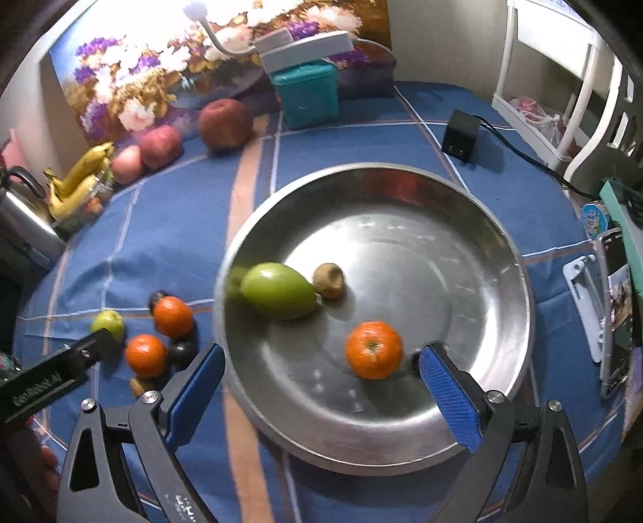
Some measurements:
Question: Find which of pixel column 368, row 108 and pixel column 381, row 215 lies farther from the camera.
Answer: The more distant is pixel column 368, row 108.

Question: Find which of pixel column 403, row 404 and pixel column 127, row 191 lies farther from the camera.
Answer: The more distant is pixel column 127, row 191.

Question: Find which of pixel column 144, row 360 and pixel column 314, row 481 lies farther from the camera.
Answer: The more distant is pixel column 144, row 360.

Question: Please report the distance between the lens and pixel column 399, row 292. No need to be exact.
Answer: It's 0.18 meters away.

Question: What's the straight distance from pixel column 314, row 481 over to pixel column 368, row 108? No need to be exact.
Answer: Approximately 0.44 meters.

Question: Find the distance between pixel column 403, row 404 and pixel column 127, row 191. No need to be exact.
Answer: Approximately 0.48 meters.

